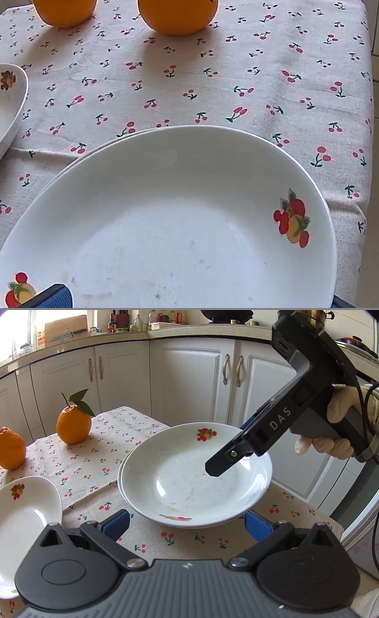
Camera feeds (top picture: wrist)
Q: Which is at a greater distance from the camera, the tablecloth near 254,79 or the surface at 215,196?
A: tablecloth near 254,79
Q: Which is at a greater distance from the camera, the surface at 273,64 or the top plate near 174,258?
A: surface at 273,64
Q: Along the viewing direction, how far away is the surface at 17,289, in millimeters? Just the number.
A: 165
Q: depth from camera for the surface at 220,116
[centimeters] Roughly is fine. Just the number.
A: 29
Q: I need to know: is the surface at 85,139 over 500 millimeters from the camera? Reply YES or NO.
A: NO
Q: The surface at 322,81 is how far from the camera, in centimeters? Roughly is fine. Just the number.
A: 30
